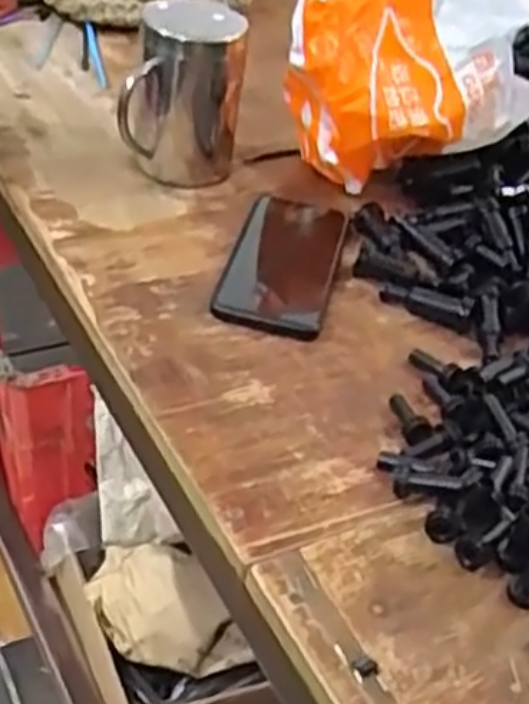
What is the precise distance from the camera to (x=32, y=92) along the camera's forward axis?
0.823 metres

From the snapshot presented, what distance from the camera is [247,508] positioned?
1.612 feet

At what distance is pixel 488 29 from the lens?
2.283 feet

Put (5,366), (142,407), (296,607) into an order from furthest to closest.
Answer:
(5,366), (142,407), (296,607)

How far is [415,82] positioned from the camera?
2.288 ft

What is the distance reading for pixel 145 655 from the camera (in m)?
0.957

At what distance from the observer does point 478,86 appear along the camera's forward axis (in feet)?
2.294

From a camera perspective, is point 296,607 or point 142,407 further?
point 142,407

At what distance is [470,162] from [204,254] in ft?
0.820

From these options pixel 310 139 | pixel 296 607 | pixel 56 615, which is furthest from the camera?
pixel 56 615

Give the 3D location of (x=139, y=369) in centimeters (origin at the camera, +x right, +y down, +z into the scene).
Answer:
(-7.5, 1.1, 56.3)

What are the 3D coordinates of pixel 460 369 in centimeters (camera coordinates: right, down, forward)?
(12.4, 1.1, 58.6)

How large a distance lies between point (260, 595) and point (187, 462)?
8.8 cm

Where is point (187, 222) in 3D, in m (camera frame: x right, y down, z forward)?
(-0.058, -0.095, 0.701)

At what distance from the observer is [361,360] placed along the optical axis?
0.603 meters

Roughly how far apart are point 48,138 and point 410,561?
1.521ft

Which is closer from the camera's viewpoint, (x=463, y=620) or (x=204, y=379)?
(x=463, y=620)

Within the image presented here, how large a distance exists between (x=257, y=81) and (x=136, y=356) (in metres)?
0.433

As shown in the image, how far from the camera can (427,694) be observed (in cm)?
42.0

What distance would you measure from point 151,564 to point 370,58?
572mm

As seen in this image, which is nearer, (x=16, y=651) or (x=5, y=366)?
(x=5, y=366)

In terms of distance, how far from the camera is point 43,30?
90.7 centimetres

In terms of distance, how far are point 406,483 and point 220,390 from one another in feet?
0.416
